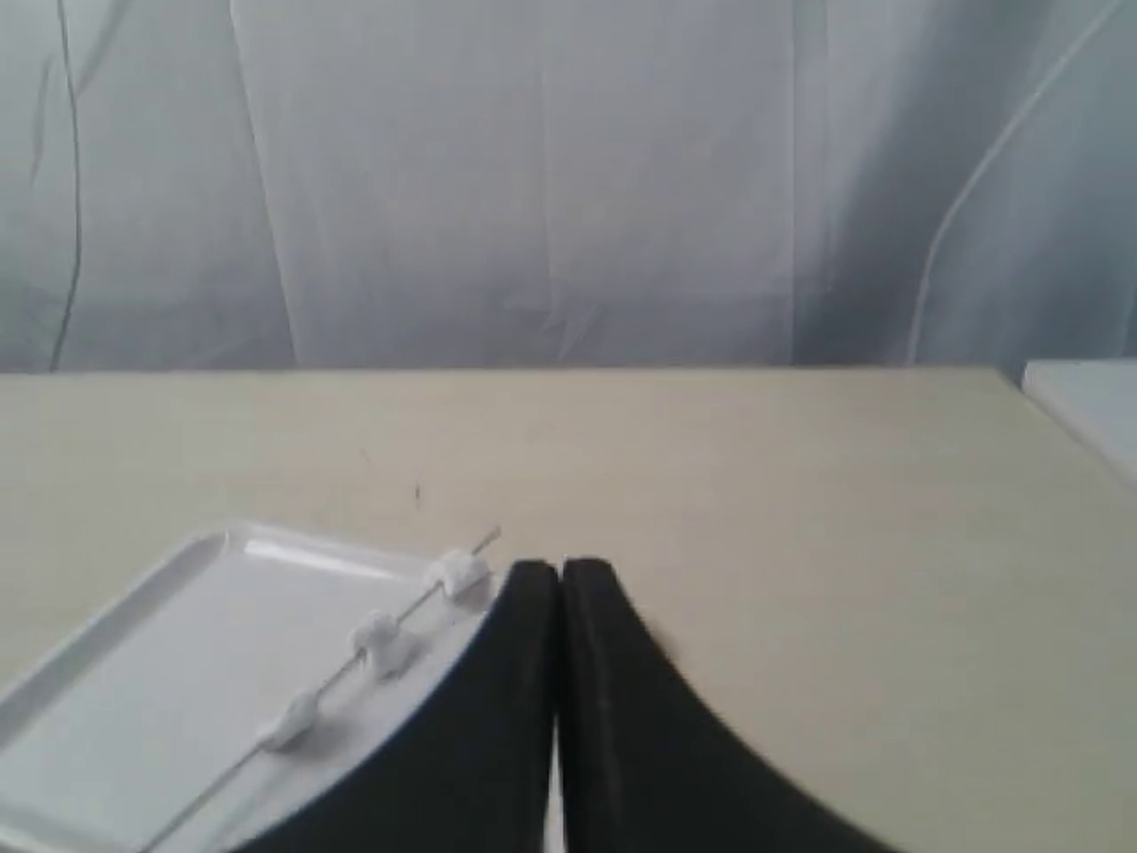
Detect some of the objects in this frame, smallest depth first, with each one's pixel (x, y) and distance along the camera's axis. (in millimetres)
1. white tray: [116, 733], 375 mm
2. skewer with white pieces: [381, 642], 406 mm

